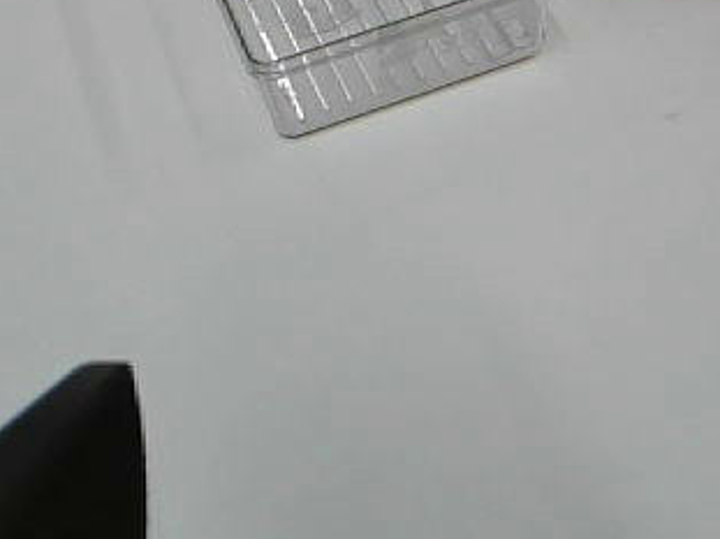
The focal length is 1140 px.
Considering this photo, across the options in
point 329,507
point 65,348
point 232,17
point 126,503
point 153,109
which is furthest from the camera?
point 153,109

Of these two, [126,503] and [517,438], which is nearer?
[126,503]

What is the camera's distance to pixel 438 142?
0.466 m

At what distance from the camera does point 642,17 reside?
49.6 cm

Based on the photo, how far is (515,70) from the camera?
0.486 m

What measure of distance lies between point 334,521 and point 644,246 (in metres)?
0.153

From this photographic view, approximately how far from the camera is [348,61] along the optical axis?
0.450 metres

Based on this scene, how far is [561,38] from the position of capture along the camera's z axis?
494 millimetres

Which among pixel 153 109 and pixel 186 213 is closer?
pixel 186 213

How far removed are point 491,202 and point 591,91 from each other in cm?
7.3

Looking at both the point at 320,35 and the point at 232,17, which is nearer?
the point at 232,17

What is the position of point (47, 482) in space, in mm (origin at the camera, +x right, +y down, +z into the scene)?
(-25, 17, 98)

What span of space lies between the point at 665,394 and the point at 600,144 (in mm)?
114

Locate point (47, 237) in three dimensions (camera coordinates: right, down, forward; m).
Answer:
(-0.121, -0.013, 0.458)

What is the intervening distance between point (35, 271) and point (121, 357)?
55 millimetres

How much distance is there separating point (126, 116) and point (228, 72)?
1.87 inches

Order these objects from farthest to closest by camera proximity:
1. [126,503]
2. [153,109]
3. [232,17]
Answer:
[153,109] > [232,17] > [126,503]

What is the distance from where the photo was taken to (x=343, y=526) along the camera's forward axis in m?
0.380

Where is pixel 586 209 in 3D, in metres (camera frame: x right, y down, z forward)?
(0.088, -0.023, 0.440)

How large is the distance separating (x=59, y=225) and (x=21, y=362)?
61 millimetres

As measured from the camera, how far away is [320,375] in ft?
1.349

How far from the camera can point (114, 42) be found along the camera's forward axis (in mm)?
517

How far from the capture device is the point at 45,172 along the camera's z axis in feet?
1.566
